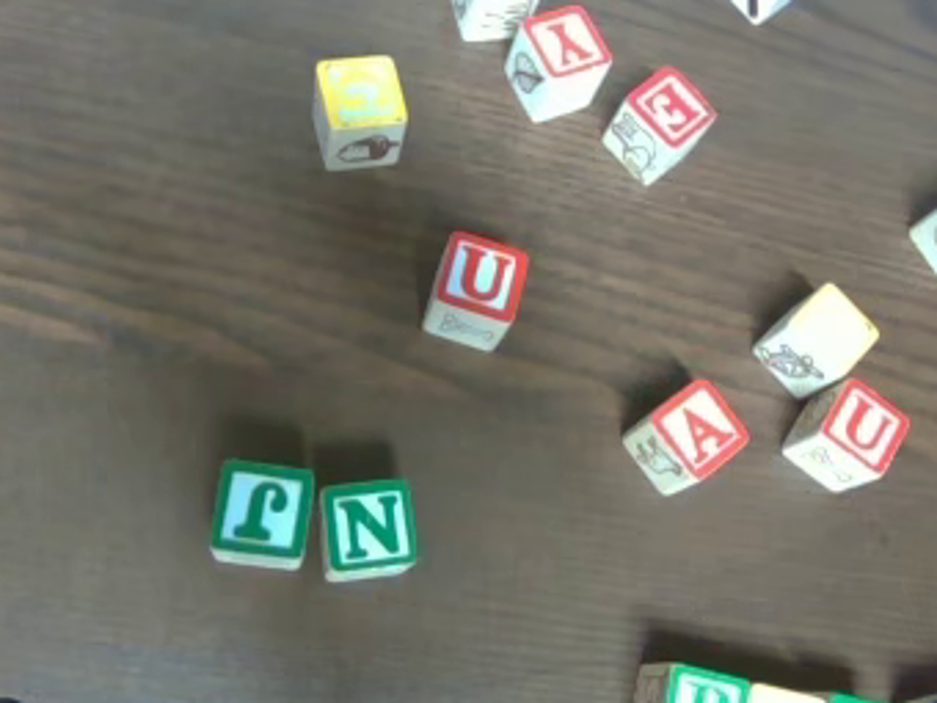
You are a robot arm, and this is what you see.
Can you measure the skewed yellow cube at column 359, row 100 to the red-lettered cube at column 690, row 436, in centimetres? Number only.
17.7

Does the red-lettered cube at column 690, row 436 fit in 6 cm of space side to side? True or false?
True

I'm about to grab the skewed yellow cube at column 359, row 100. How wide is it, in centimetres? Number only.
3.5

